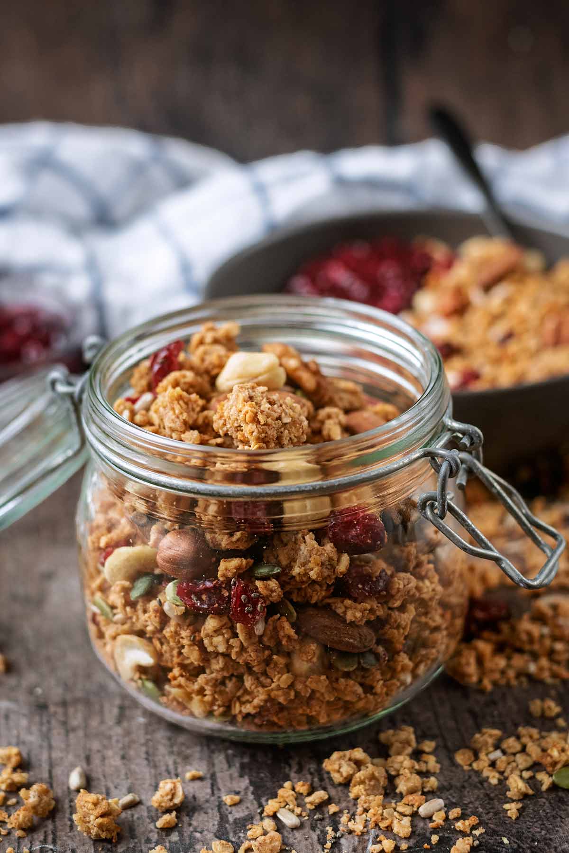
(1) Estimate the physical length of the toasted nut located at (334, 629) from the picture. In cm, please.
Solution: Approx. 2.0 centimeters.
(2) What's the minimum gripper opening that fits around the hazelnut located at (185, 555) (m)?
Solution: Approx. 0.014 meters.
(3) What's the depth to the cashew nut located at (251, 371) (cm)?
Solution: Approx. 36.9 centimeters.
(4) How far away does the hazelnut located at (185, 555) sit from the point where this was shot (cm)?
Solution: Approx. 34.6 centimeters.
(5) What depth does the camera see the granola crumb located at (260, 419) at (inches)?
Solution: Approx. 13.7 inches.
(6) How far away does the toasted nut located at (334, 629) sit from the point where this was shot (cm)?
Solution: Approx. 34.7 centimeters.
